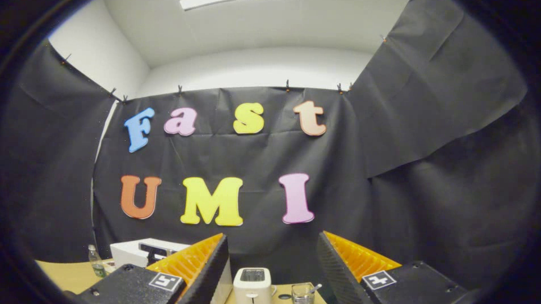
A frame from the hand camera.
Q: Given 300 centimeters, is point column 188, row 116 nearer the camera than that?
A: yes
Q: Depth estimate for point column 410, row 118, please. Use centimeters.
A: roughly 60 centimeters
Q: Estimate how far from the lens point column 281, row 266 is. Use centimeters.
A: roughly 76 centimeters
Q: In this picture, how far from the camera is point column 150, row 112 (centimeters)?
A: roughly 109 centimeters
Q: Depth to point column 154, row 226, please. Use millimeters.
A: roughly 810 millimeters
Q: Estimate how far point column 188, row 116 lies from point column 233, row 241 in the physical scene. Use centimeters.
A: roughly 95 centimeters
